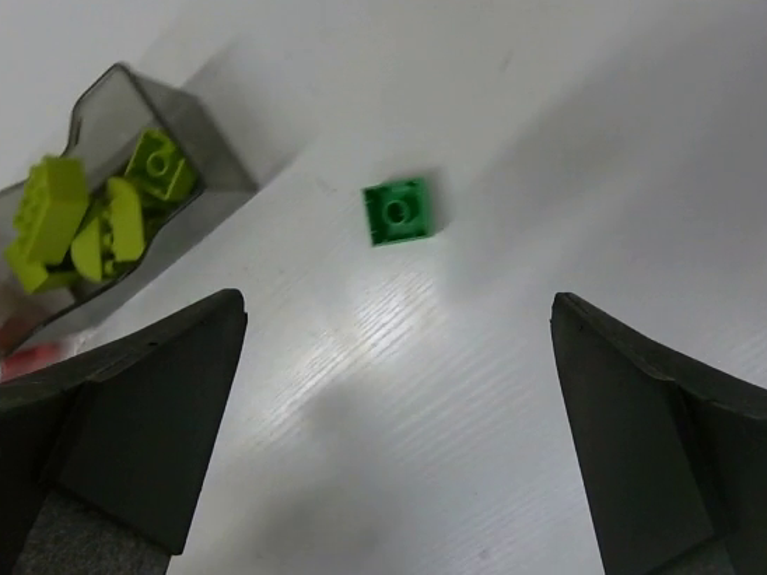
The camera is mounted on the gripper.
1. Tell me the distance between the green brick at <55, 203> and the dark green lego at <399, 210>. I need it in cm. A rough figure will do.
Estimated: 18 cm.
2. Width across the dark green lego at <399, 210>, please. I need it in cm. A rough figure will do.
3 cm wide.
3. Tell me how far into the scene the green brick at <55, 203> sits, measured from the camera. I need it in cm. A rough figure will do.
Approximately 28 cm.
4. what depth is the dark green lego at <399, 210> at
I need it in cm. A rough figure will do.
30 cm from the camera.
